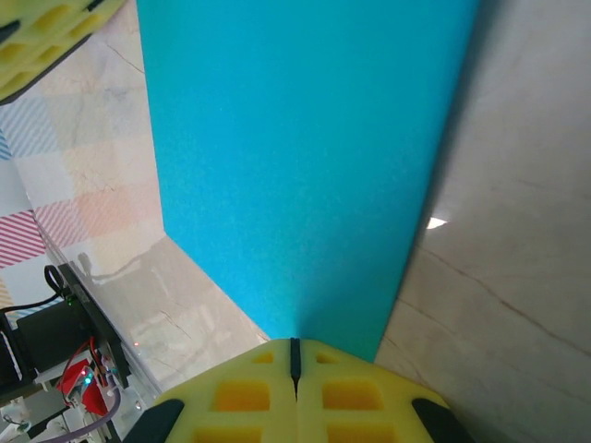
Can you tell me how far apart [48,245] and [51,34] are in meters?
0.60

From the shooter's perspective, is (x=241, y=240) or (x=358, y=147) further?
(x=241, y=240)

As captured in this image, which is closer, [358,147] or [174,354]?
[358,147]

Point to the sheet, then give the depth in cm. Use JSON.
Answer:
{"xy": [295, 157], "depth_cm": 7.2}

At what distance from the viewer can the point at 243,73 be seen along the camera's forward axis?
0.245 feet

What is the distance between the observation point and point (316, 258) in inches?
3.04

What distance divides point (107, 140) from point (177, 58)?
87 mm

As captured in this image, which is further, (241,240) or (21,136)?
(21,136)

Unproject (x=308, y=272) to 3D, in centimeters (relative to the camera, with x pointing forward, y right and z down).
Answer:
(8.1, 0.4, 1.1)

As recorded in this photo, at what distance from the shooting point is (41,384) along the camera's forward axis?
36.1cm

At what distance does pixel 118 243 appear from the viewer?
20.9cm

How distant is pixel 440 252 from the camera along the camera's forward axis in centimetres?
5.5

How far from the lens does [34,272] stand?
2.136ft

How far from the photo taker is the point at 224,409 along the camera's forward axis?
70 mm

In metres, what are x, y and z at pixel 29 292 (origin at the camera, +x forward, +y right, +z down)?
(0.652, -0.475, 0.126)

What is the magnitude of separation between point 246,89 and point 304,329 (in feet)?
0.19

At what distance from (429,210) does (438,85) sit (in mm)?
18

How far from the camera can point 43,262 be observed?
0.66 metres
